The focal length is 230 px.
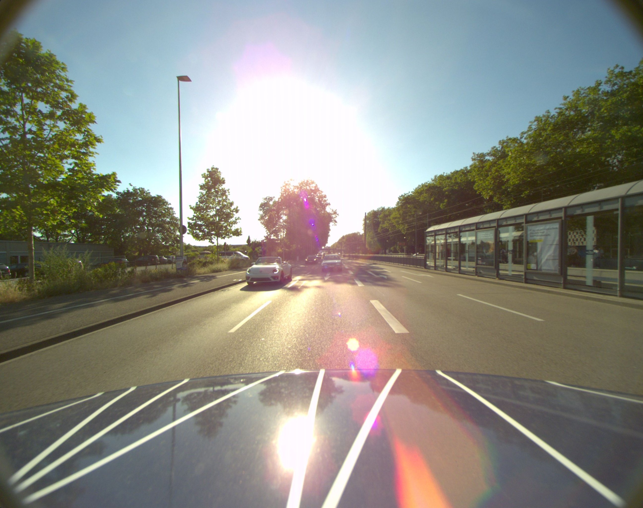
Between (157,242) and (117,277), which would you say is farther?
(157,242)

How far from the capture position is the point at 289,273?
13.7 meters

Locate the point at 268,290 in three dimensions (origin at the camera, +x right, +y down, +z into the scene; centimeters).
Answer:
(-251, 156, 1040)

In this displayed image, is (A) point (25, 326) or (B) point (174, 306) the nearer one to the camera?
(A) point (25, 326)

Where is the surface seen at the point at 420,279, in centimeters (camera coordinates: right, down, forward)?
(558, 131, 1290)

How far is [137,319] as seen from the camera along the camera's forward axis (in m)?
5.88

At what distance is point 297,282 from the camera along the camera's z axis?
43.2 feet

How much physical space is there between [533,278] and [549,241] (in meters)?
1.50

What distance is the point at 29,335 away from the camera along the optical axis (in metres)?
4.55

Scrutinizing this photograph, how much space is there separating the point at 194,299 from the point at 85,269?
4.99 metres

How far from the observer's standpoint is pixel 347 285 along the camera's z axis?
11.5 meters

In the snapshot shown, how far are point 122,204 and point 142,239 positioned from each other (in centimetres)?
761

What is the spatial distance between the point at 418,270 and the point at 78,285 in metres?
18.4

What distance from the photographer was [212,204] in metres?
19.6

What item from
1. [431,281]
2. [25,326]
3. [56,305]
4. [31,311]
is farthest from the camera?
[431,281]

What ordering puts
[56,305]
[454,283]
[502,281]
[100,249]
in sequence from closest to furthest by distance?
[56,305] < [502,281] < [454,283] < [100,249]

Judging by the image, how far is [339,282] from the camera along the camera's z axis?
12.8m

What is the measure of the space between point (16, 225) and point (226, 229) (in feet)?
40.4

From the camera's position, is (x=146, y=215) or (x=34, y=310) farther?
(x=146, y=215)

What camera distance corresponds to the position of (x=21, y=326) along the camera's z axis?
16.5 ft

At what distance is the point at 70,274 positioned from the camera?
344 inches

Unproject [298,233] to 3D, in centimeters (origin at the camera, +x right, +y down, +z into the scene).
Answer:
(-522, -491, 4783)

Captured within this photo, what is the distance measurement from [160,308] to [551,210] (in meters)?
13.4
